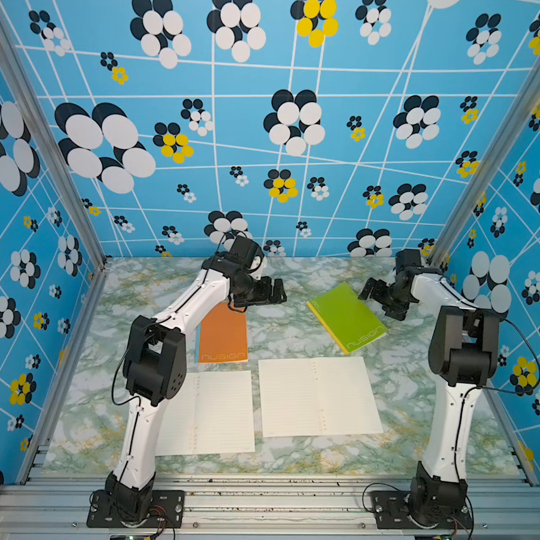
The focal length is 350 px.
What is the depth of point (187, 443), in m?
0.841
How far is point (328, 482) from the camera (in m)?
0.816
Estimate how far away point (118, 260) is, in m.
1.239
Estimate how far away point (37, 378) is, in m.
0.917
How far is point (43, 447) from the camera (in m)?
0.860
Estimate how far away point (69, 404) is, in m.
0.911
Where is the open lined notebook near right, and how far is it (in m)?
(314, 395), 0.927 m
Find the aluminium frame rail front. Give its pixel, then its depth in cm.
(267, 516), 74.9 cm
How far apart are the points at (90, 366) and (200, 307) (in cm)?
53.2
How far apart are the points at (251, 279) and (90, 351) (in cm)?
53.4
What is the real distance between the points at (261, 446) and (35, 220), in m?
0.810
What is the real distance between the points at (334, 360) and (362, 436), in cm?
21.5
